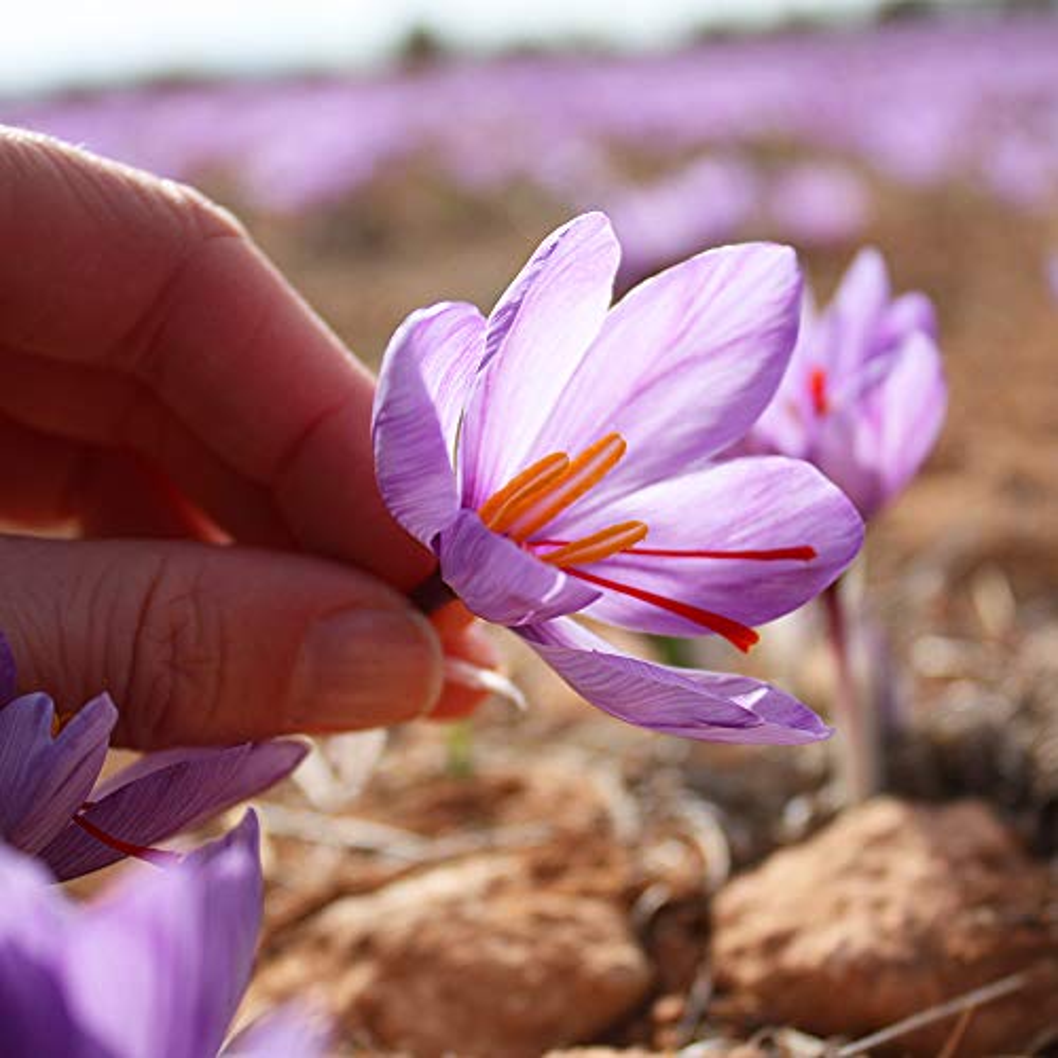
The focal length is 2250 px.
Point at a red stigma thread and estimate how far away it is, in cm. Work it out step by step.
Position in the image: (680, 610)
Endpoints: (568, 570), (756, 640)
Apparent span = √((756 - 568)² + (640 - 570)²) = 201 px
Physical span ≈ 1.9 cm
Depth = focal length × physical span / apparent span = 2250 × 1.9 / 201 = 21.3 cm
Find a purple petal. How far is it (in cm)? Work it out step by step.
Position in the image: (671, 692)
Endpoints: (519, 633), (826, 737)
Apparent span = √((826 - 519)² + (737 - 633)²) = 324 px
Physical span ≈ 2.7 cm
Depth = focal length × physical span / apparent span = 2250 × 2.7 / 324 = 18.8 cm
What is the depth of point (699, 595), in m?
0.210
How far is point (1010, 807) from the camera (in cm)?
28.8
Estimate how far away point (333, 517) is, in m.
0.258
